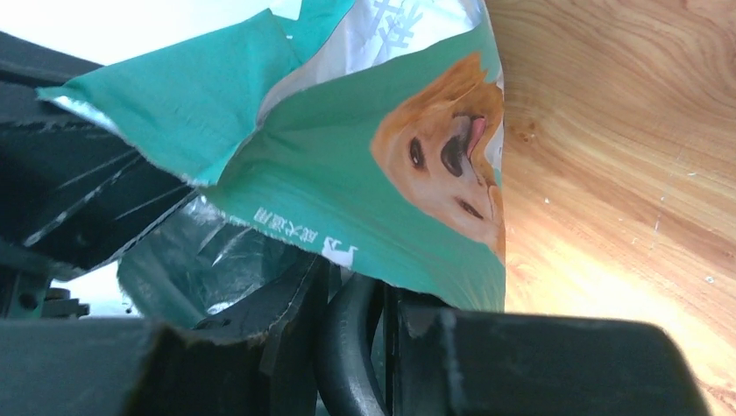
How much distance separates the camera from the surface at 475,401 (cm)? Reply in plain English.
Along the camera's viewing axis, the surface at 475,401 is 3.0 cm out.

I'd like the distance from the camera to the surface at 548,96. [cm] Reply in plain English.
The photo places the surface at 548,96 at a depth of 27.6 cm.

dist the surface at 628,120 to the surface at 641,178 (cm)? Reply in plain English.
The distance of the surface at 628,120 from the surface at 641,178 is about 3.6 cm.

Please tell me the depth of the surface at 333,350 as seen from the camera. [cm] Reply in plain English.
Seen from the camera, the surface at 333,350 lies at a depth of 9.0 cm.

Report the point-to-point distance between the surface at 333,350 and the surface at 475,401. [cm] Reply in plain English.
The straight-line distance between the surface at 333,350 and the surface at 475,401 is 6.6 cm.

